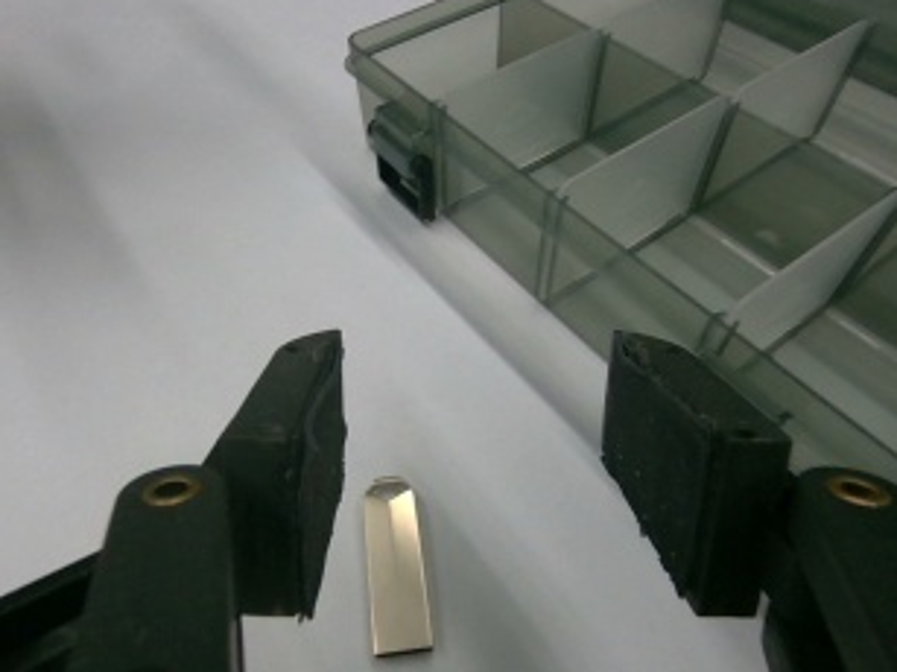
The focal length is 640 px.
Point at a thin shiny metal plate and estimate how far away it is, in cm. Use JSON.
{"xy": [390, 509], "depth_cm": 14.8}
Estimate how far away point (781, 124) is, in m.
0.199
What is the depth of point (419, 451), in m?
0.159
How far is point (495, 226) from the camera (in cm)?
18.1
